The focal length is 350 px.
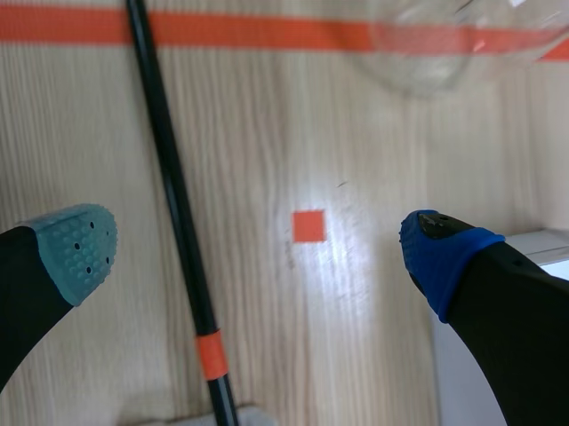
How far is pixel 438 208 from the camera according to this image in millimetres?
232

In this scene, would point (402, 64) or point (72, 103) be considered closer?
point (72, 103)

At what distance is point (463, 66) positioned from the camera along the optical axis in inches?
9.29

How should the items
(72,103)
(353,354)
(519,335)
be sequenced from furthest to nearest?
(353,354) > (72,103) > (519,335)

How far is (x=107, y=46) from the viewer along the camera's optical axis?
178 millimetres

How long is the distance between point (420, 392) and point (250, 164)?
0.609 feet

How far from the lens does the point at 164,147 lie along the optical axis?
182 mm

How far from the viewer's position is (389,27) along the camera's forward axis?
0.723 ft

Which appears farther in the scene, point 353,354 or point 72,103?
point 353,354

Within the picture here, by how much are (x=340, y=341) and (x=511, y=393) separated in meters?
0.151

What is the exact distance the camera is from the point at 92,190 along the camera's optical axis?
0.581 feet

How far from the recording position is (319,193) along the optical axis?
210mm

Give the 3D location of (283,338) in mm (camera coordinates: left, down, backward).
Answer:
(4, 75, -204)

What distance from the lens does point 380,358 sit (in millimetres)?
221

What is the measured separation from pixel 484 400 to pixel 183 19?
0.264m

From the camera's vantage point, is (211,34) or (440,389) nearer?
(211,34)

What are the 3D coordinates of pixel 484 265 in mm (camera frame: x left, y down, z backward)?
(-43, 12, -76)

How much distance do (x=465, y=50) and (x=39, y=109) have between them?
261 millimetres

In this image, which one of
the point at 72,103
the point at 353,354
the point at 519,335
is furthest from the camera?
the point at 353,354

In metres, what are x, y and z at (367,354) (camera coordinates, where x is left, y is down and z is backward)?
(-0.049, 0.091, -0.219)

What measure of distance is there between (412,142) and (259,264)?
0.126 m

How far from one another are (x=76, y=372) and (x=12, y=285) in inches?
5.16

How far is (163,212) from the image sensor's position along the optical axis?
18.6 centimetres
